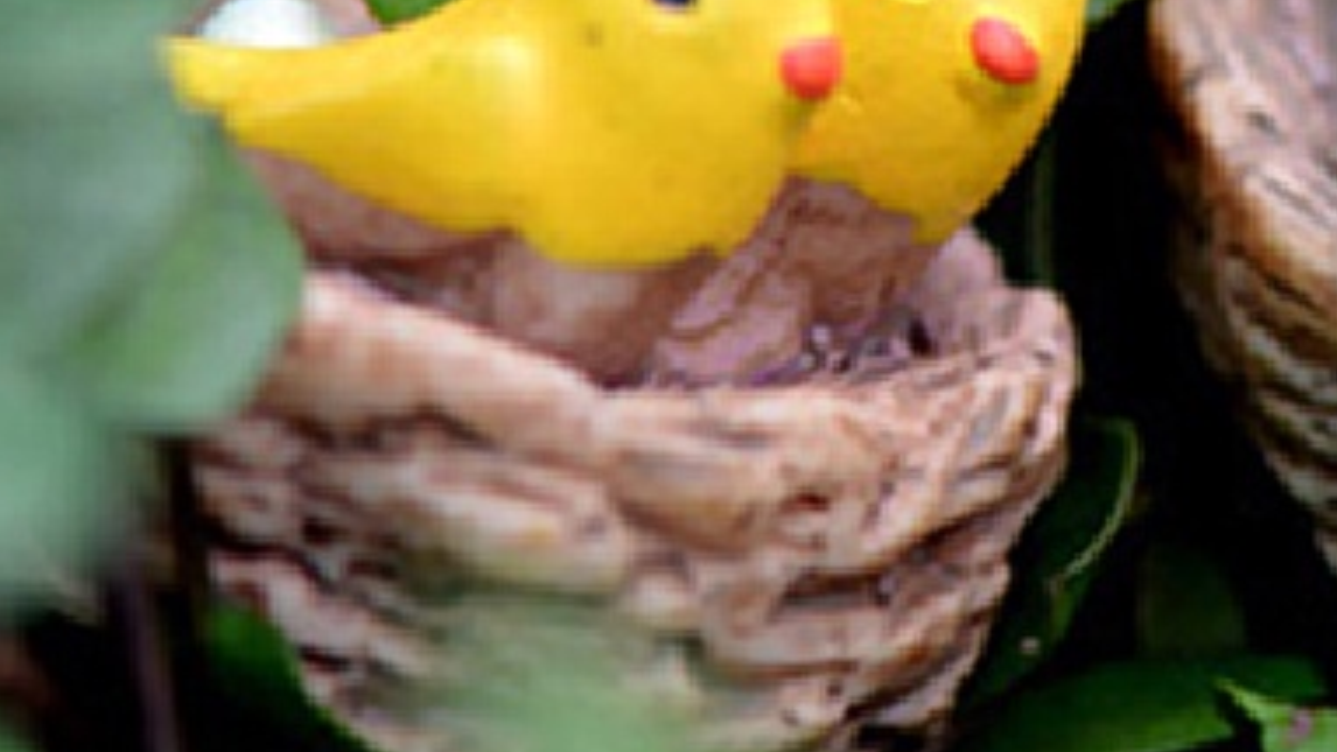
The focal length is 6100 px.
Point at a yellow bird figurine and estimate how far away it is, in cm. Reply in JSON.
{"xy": [572, 71], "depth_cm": 14.7}
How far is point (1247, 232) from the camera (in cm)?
15.9
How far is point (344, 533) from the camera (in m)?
0.14
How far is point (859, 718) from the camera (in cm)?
15.1
